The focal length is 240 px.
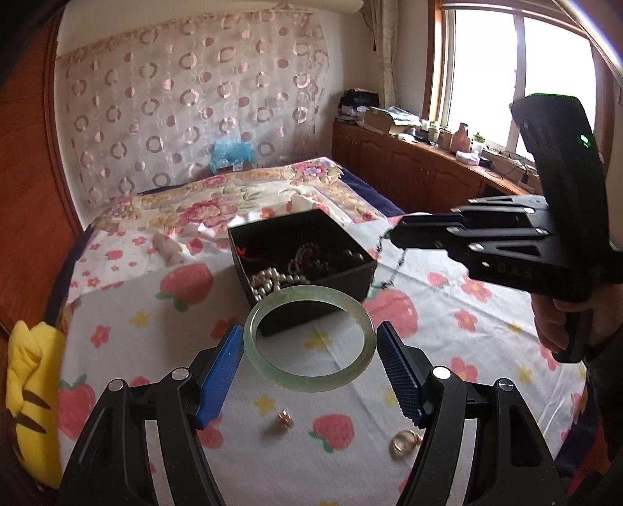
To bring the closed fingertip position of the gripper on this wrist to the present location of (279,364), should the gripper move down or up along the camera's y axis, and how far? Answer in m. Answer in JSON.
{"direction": "down", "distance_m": 0.058}

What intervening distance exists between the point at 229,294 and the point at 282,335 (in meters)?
0.085

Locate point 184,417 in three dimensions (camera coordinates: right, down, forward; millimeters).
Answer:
(-37, 44, 52)

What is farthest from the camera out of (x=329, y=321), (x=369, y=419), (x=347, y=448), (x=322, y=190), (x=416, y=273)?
(x=322, y=190)

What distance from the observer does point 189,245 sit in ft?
2.527

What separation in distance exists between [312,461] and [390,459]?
0.207 feet

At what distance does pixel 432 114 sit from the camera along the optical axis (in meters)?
1.503

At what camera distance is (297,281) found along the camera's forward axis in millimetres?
265

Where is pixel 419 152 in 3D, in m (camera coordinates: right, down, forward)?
(0.707, -0.727, 1.321)

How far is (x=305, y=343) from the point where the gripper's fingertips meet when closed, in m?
0.106

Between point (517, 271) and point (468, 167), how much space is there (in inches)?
53.92

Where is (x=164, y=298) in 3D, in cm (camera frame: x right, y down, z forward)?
(-18.2, 4.3, 25.6)

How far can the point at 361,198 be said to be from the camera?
3.672 feet

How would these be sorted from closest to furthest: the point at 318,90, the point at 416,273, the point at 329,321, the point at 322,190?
1. the point at 329,321
2. the point at 416,273
3. the point at 322,190
4. the point at 318,90

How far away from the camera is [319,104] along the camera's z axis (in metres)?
1.824

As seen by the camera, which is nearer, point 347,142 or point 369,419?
point 369,419

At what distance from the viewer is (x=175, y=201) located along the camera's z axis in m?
1.068

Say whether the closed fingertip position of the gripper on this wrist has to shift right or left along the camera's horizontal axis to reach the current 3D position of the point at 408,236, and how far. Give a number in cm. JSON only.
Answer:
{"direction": "right", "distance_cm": 6.7}

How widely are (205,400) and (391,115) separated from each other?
6.017 feet

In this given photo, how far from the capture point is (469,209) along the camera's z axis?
151mm

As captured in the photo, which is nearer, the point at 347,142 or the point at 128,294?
the point at 128,294

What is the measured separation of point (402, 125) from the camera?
145.4cm

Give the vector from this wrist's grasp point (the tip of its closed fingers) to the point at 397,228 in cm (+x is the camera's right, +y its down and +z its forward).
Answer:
(6.2, -6.0, 3.1)

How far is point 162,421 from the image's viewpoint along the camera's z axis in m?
0.048

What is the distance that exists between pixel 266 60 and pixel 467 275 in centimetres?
207.2

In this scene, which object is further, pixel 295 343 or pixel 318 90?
pixel 318 90

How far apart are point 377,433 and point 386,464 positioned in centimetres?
3.0
